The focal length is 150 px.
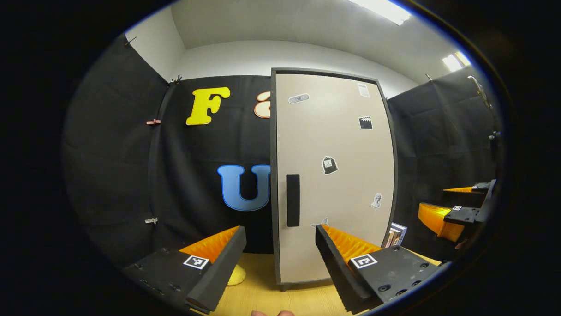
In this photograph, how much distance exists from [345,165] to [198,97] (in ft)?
3.32

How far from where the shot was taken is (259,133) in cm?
87.5

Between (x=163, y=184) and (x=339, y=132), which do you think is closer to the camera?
(x=339, y=132)

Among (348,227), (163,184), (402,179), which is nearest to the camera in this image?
(348,227)

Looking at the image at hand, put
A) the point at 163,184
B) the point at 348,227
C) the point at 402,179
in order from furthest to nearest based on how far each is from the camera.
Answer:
the point at 402,179, the point at 163,184, the point at 348,227

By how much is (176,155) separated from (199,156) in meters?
0.16

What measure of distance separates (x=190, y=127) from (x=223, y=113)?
24.3 cm

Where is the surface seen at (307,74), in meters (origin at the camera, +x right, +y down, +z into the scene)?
(0.089, -0.317, 0.414)

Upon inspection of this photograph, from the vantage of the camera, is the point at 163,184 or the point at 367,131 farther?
the point at 163,184

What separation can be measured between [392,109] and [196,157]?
65.33 inches

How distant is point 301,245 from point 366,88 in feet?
1.95

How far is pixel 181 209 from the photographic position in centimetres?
73.9

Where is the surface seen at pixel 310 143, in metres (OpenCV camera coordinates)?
(0.079, -0.043, 0.377)

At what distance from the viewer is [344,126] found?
37.9 centimetres

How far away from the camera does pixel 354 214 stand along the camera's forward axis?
0.35 metres

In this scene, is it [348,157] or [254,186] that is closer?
[348,157]

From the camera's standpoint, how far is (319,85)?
40.0cm

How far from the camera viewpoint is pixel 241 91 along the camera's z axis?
910 mm

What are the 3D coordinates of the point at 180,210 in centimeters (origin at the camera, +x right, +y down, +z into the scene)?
(-64.3, 38.9, 73.7)

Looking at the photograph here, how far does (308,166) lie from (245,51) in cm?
133.1

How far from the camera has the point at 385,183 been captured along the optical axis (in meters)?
0.36

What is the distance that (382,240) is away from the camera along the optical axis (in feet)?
1.10

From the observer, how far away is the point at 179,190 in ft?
2.45
